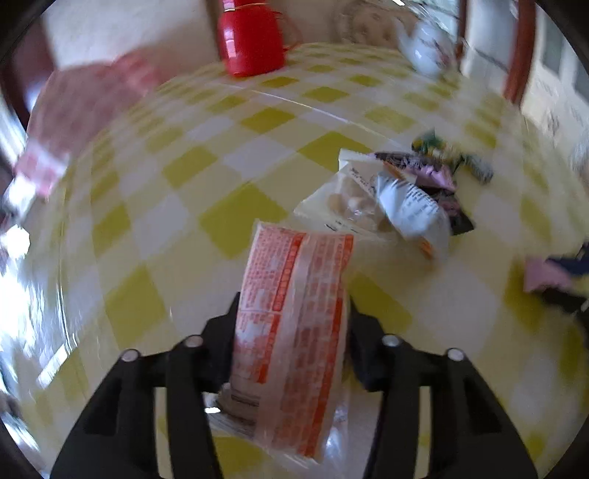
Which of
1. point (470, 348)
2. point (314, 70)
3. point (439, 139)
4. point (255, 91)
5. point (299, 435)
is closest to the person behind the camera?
point (299, 435)

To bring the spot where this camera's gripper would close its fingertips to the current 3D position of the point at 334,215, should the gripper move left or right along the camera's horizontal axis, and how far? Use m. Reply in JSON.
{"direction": "right", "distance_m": 0.027}

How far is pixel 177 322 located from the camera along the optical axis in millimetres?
129

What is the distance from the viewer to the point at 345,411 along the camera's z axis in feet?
0.308

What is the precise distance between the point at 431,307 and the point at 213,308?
5.40 inches

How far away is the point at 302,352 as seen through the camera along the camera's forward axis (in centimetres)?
7.6

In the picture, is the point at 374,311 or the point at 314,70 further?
the point at 314,70

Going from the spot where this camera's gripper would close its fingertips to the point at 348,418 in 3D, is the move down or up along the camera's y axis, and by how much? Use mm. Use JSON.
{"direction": "down", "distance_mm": 58}

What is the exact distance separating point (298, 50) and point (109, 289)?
0.771 metres

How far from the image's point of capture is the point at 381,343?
0.249 feet

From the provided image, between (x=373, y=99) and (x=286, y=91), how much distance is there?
139 millimetres

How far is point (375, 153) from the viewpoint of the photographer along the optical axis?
188mm

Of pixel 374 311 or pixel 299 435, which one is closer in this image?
pixel 299 435

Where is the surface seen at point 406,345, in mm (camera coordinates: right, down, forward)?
(43, 39, 72)

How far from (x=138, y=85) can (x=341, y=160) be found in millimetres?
1126

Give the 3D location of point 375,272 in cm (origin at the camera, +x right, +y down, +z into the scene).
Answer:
(5.2, 1.9, 13.6)

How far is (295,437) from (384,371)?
0.135 ft

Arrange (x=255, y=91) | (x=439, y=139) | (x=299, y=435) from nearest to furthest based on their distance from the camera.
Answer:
(x=299, y=435)
(x=439, y=139)
(x=255, y=91)

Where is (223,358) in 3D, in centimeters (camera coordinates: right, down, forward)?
(-2.5, 4.1, 7.1)

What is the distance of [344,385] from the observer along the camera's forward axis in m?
0.103

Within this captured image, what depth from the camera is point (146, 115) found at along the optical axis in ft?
1.204

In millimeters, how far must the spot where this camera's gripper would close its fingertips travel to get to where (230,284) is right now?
43

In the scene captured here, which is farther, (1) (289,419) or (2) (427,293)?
(2) (427,293)

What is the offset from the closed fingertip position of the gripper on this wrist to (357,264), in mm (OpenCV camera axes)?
(41, -21, 10)

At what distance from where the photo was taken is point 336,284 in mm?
89

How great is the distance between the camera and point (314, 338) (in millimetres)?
79

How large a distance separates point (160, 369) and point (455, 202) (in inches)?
7.78
